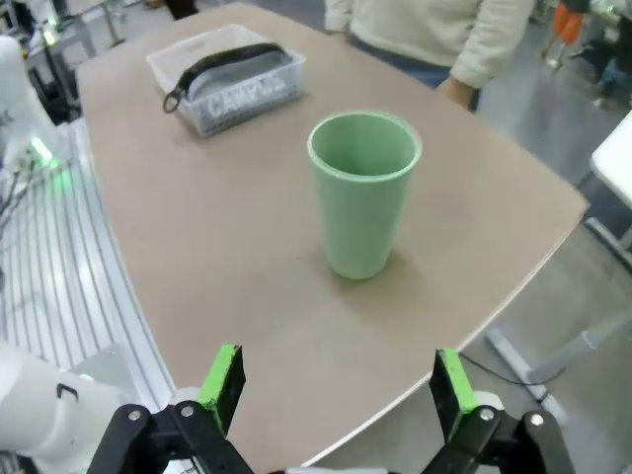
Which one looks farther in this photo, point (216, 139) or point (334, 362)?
point (216, 139)

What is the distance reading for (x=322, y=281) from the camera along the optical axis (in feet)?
1.241

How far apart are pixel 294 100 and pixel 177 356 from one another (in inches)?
18.19

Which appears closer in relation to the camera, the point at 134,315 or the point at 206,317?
the point at 206,317

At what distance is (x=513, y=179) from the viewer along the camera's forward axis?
0.462 m

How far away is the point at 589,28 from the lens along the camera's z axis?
2.626m

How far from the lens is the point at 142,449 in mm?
82

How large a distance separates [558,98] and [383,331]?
2925mm

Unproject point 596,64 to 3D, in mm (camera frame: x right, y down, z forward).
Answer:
(2977, -1928, 2568)

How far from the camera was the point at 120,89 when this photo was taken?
26.69 inches

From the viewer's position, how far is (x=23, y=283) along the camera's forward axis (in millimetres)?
542

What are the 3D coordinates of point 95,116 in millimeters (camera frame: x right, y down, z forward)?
(-471, -277, 620)

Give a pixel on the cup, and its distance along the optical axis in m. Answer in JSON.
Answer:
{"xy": [363, 193], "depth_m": 0.251}

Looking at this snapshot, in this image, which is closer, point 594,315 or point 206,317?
point 206,317

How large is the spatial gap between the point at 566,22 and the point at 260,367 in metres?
3.842

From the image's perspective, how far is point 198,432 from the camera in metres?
0.084

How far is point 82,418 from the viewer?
11.45 inches

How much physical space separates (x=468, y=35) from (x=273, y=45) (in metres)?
0.412
